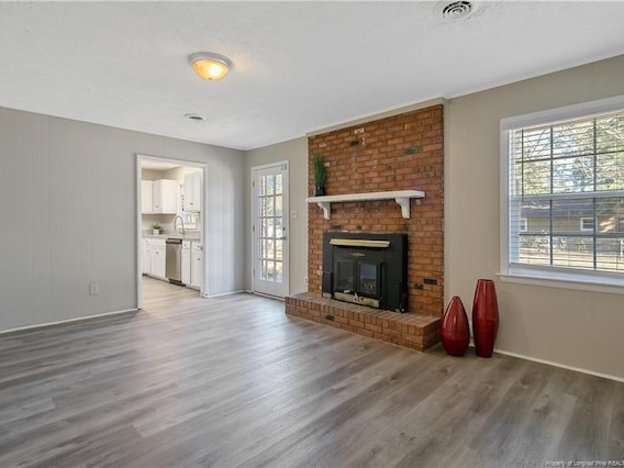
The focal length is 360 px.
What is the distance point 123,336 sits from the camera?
3751mm

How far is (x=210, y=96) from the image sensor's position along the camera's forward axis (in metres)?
3.57

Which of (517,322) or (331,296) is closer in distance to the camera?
(517,322)

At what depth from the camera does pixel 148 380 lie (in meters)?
2.70

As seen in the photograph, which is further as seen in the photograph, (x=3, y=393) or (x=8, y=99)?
(x=8, y=99)

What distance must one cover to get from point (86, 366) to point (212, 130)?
3185 millimetres

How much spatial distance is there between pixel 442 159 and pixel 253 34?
220cm

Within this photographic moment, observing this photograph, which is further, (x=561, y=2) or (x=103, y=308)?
(x=103, y=308)

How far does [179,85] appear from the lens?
3.27m

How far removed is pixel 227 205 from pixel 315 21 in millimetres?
4115

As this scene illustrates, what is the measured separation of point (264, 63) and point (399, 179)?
1939mm

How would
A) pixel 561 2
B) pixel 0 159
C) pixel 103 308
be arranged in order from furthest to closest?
pixel 103 308 → pixel 0 159 → pixel 561 2

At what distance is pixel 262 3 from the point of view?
207cm

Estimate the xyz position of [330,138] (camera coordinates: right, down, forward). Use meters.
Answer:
(0.24, -1.27, 4.76)

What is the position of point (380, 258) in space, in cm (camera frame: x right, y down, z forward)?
(78, 28, 405)

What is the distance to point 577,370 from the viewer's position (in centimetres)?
287

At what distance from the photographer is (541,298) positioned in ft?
10.0

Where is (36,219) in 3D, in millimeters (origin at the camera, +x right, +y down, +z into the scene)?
(-3125, -169, 4055)

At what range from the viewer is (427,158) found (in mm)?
3748

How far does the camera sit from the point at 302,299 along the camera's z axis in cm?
454

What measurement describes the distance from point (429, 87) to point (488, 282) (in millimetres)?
1893

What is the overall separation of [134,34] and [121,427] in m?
2.48

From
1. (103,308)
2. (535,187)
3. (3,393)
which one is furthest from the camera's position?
(103,308)
